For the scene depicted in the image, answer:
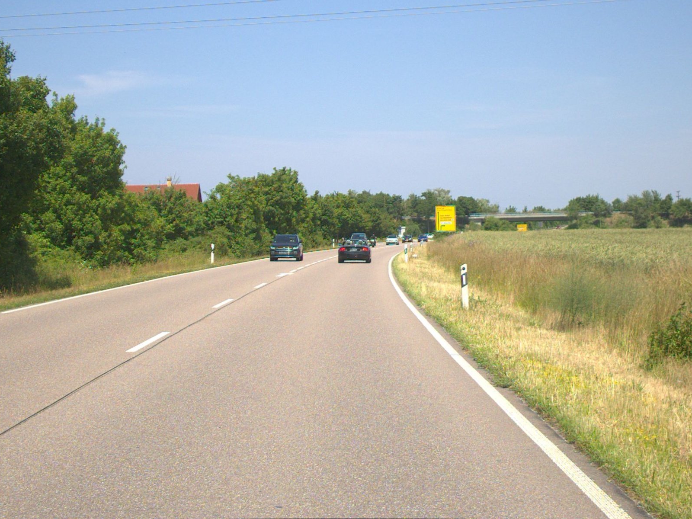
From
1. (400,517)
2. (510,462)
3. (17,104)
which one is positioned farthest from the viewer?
(17,104)

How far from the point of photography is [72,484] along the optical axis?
924 cm

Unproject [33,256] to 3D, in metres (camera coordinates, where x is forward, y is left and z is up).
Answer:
(46.41, 9.80, 0.09)

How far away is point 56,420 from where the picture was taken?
12296 millimetres

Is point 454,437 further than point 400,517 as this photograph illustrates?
Yes

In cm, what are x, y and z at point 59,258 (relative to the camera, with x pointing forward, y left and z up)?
(5460, 1056, 5)

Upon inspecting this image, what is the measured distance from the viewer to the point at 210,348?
790 inches

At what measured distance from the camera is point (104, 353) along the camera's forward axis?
1910cm

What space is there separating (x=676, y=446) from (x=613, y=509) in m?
2.02

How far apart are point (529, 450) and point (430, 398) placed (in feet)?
11.1

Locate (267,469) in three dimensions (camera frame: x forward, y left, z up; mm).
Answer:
(9781, 517, -1376)

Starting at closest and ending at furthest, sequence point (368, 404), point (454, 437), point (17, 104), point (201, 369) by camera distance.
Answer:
point (454, 437) → point (368, 404) → point (201, 369) → point (17, 104)

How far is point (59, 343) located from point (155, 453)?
10.9m

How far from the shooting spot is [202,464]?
999cm

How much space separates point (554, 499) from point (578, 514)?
45cm

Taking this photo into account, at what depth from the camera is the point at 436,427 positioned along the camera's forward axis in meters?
12.0

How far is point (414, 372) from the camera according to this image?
16.7 m

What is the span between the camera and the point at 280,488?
9037 mm

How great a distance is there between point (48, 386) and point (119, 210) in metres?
45.8

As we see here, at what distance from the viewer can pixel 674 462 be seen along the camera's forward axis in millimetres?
9746

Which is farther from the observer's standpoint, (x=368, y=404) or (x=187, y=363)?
(x=187, y=363)

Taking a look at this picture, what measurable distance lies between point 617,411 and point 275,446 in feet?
10.5

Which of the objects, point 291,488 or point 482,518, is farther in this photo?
point 291,488
